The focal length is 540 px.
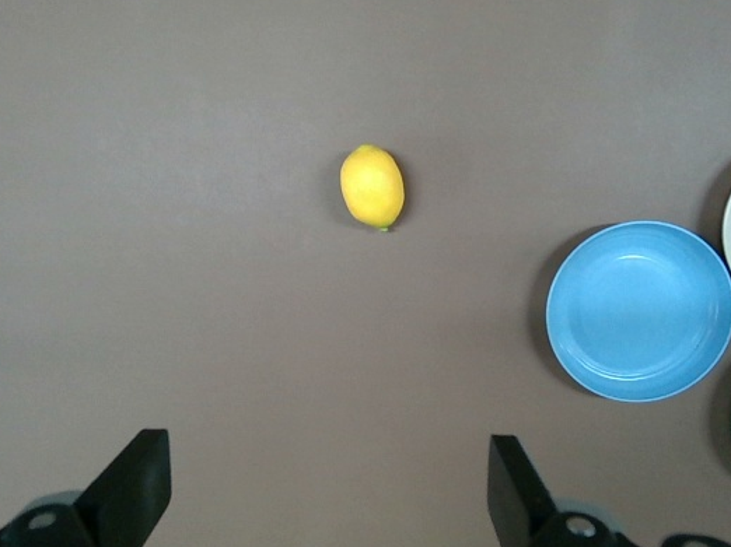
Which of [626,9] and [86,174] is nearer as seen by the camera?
[626,9]

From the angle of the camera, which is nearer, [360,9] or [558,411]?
[360,9]

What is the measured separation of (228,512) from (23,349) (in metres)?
0.319

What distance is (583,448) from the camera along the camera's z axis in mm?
619

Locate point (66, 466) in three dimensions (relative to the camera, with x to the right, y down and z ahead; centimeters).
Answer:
(-36.9, 23.8, 67.1)

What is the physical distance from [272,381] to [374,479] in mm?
167

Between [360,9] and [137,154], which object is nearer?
[360,9]

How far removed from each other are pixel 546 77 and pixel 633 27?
102 mm

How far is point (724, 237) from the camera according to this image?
21.80 inches

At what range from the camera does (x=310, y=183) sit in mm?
603

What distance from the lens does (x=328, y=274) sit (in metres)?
0.616

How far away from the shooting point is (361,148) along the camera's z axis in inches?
22.08

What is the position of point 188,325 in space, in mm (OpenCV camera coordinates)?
(-207, 60, 635)

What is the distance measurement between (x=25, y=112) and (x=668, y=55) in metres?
0.712

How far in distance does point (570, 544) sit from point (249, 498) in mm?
625

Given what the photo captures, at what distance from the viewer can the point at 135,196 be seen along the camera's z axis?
61.8cm

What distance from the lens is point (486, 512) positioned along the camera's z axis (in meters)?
0.633

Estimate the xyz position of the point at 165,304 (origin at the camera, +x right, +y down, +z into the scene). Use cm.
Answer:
(-23.3, 3.6, 63.4)

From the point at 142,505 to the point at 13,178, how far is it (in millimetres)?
627

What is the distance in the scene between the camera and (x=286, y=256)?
2.022 ft

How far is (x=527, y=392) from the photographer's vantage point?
2.023 ft
